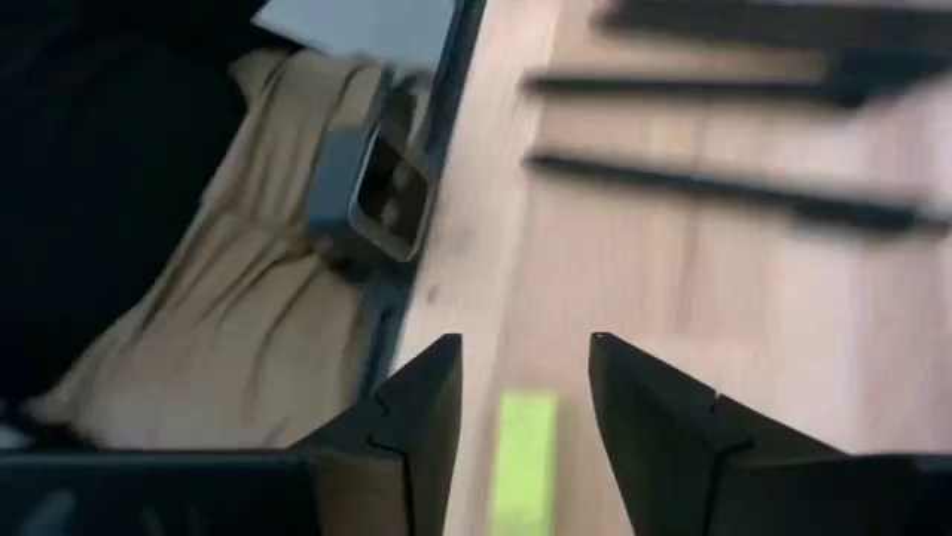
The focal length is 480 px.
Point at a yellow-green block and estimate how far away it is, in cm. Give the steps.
Pixel: (524, 462)
Edge pixels: (494, 462), (555, 464)
Size in pixels = √((555 − 494)² + (464 − 462)²) = 61 px
True size ≈ 2.1 cm
Depth = focal length × true size / size in pixels = 480 × 2.1 / 61 = 16.5 cm
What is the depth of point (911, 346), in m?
0.142
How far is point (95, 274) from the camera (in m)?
0.271
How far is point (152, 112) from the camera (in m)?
0.291
